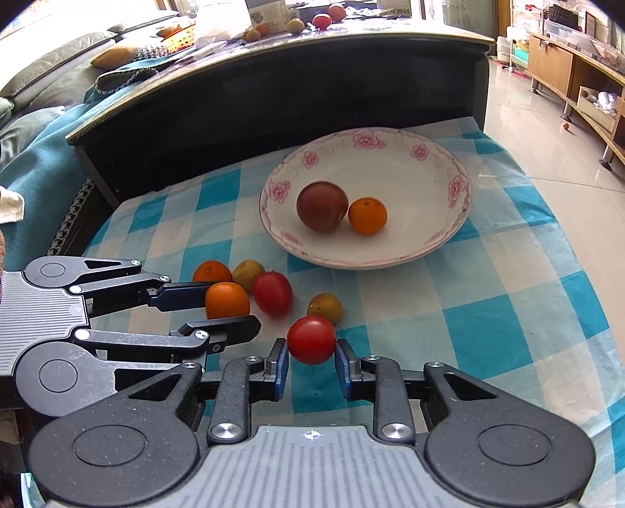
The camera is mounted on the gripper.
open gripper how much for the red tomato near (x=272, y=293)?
Close to 29 mm.

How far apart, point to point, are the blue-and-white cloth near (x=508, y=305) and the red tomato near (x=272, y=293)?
Close to 172 mm.

